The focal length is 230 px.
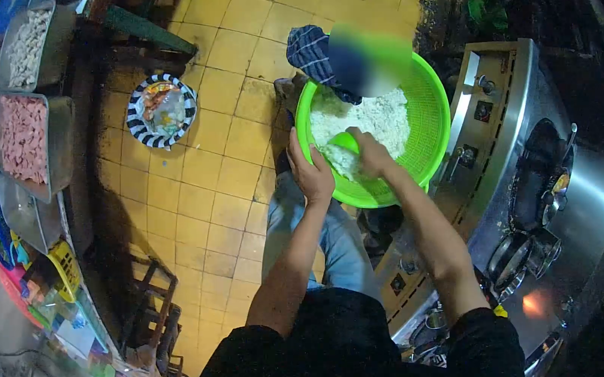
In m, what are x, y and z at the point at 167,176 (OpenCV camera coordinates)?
(-0.703, -0.064, 1.069)

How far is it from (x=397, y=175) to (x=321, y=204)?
0.158m

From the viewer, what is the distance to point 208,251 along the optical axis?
1.273 meters

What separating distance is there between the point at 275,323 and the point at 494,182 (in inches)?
26.27

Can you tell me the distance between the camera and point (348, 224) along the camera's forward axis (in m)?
0.860

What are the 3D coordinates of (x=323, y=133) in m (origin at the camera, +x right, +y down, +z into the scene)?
(0.056, -0.141, 0.585)

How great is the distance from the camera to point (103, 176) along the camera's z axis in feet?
3.101

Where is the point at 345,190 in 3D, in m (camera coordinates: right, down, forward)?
(0.101, 0.004, 0.531)

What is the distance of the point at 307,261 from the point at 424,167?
0.366m

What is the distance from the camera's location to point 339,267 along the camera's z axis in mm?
648

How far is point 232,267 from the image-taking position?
52.44 inches

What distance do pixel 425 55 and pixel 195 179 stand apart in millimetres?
1365

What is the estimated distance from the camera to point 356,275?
59.6 centimetres

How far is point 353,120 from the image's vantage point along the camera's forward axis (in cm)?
60.7

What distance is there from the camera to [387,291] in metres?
0.892

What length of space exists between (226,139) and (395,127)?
2.521ft

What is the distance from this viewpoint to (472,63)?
600 millimetres

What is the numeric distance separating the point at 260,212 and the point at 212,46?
2.887ft
